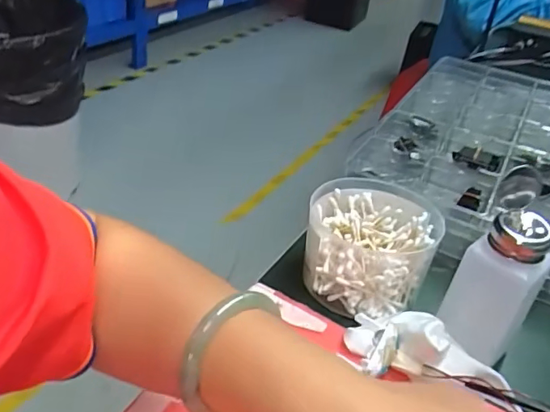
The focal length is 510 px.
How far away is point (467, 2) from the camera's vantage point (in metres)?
1.223

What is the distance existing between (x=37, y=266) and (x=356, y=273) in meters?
0.286

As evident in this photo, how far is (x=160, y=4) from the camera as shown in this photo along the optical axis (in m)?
2.259

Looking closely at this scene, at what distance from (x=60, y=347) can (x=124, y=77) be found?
7.357ft

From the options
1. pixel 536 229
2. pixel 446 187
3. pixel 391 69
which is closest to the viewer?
pixel 536 229

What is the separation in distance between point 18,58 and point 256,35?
5.713 ft

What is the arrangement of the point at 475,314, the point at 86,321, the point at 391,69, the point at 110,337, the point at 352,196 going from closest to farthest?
the point at 86,321
the point at 110,337
the point at 475,314
the point at 352,196
the point at 391,69

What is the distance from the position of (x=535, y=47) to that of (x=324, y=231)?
829mm

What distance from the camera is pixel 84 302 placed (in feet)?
0.818

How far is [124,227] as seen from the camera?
313 mm

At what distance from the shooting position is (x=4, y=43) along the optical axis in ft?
3.897

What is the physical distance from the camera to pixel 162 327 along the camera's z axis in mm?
270

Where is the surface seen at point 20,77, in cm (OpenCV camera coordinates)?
(-65.0, -32.8, 131.4)

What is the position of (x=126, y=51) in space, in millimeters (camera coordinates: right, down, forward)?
(-643, -671, 2228)

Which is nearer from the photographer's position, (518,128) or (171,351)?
(171,351)

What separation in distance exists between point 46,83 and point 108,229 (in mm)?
1183

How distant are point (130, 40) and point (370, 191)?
193.8 centimetres

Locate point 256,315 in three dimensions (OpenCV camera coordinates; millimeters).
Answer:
(-10, 58, 273)

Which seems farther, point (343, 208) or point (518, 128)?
point (518, 128)

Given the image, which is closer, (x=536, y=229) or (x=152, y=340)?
(x=152, y=340)

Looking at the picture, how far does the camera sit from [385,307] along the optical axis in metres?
0.445

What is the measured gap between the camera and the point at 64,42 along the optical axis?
4.098 feet

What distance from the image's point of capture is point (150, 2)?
2302 mm
